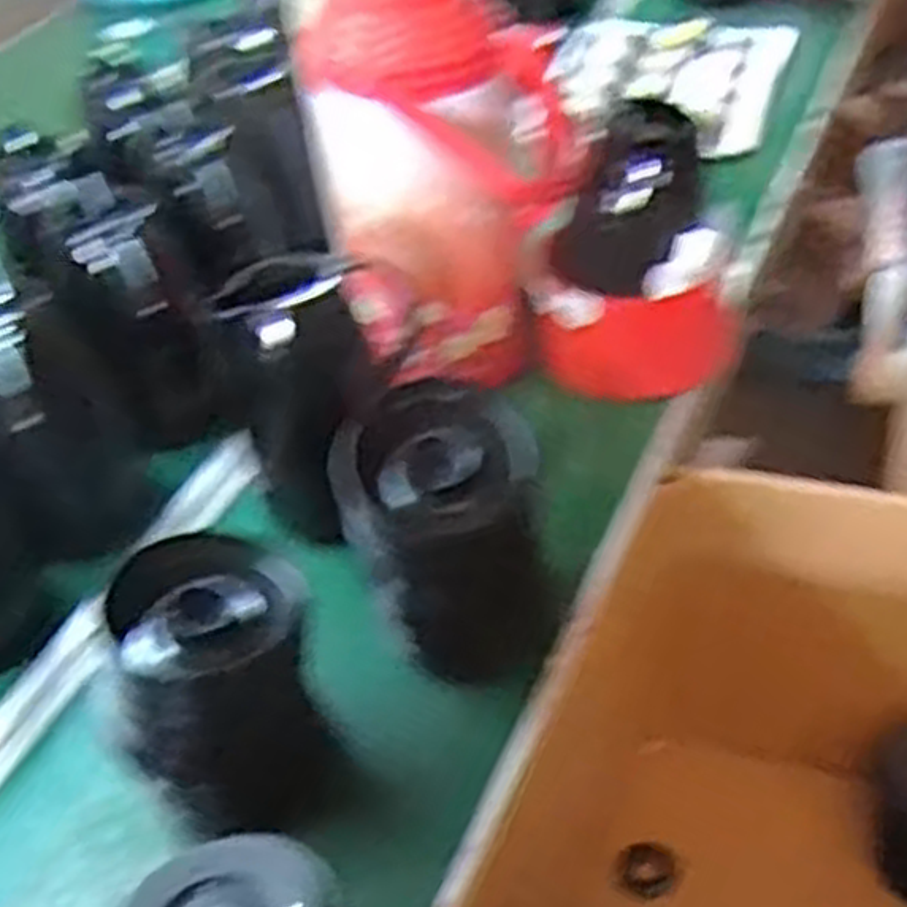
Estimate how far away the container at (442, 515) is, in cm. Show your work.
Endpoints: (442, 380), (442, 682)
True size ≈ 21.0 cm
Size in pixels = 682 − 380 = 302 px
Focal length ≈ 1170 px
Depth = focal length × true size / size in pixels = 1170 × 21.0 / 302 = 81.4 cm
